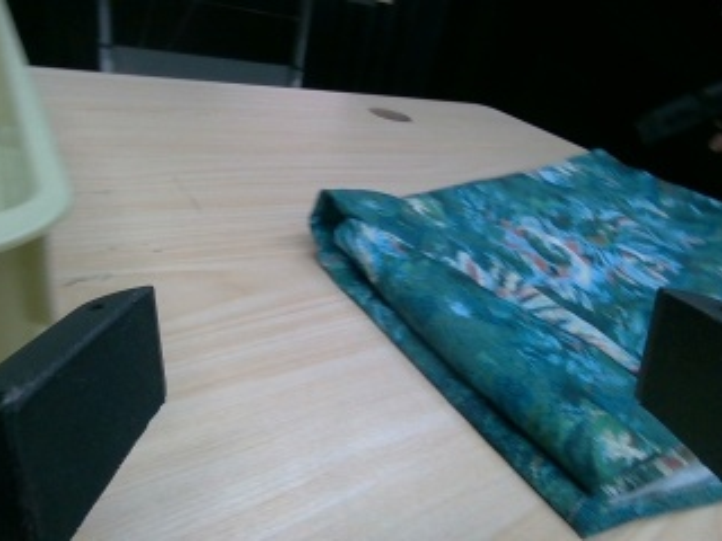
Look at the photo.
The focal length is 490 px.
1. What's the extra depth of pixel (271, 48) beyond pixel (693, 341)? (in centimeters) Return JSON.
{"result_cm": 194.5}
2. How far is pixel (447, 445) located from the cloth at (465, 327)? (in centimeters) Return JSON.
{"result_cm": 5.0}
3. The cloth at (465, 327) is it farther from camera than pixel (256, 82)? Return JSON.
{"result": false}
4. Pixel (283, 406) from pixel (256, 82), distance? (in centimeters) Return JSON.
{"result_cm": 212.3}
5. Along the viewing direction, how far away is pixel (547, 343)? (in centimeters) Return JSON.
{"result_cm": 19.9}
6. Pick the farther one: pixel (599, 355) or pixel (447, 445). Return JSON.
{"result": "pixel (599, 355)"}
